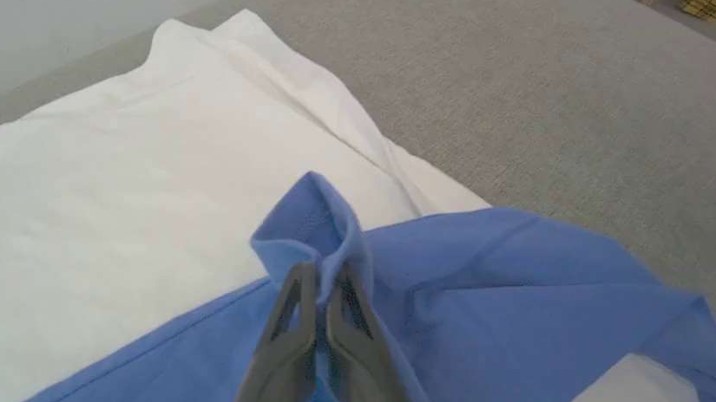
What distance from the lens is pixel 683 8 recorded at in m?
1.277

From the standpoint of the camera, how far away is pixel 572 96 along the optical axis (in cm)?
29.9

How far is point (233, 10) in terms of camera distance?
337mm

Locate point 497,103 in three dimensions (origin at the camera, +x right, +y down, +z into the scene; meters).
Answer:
(0.089, -0.062, 0.283)

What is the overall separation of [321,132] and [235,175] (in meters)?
0.053

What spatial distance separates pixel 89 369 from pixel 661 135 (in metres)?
0.345

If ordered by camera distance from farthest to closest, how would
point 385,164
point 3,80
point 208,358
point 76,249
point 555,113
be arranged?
point 3,80 → point 555,113 → point 385,164 → point 76,249 → point 208,358

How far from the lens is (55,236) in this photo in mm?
189

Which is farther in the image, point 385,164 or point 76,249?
point 385,164

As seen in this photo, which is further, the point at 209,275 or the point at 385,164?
the point at 385,164

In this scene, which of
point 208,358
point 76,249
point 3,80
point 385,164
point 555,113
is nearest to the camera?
point 208,358

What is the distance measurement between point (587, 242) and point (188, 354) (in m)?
0.172

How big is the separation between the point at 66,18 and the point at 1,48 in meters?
0.061

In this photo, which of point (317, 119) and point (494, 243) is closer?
point (494, 243)

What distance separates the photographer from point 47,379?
0.151 meters

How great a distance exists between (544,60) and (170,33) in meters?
0.264

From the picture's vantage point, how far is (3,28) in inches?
13.81

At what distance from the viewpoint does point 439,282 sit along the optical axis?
17.3 centimetres

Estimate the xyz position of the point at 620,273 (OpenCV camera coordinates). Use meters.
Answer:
(0.111, 0.031, 0.186)

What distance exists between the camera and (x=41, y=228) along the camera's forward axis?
0.628 feet

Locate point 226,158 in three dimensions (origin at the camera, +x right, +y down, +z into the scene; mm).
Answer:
(-71, -22, 226)

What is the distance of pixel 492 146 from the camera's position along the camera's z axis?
0.842ft

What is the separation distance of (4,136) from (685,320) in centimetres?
35.3
